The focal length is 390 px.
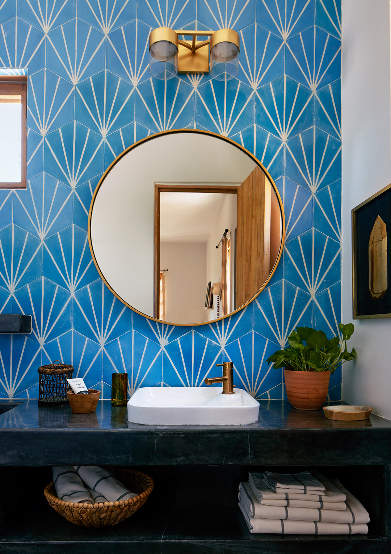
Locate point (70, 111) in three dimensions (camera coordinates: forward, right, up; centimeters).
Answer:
(177, -56, 74)

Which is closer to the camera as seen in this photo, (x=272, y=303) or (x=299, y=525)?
(x=299, y=525)

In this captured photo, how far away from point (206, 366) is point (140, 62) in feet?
4.55

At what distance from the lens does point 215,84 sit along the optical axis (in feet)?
5.82

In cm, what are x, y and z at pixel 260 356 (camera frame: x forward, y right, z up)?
(171, 28, -35)

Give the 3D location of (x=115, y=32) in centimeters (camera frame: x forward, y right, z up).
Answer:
(178, -36, 110)

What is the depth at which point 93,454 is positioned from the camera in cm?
122

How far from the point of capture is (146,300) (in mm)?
1694

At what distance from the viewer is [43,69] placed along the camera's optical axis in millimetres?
1772

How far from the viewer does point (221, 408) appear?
4.13 ft

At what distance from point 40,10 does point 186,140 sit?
0.90 m

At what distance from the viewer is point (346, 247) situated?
1715 millimetres

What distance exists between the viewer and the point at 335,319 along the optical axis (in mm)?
1731

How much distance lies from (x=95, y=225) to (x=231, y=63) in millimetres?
909

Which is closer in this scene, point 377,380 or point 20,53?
point 377,380

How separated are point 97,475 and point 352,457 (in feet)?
2.88

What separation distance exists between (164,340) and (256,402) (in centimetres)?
51

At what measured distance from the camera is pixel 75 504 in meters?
1.24

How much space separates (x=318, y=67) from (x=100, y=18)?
1.01m

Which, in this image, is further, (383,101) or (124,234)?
(124,234)

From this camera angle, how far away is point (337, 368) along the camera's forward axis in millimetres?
1718
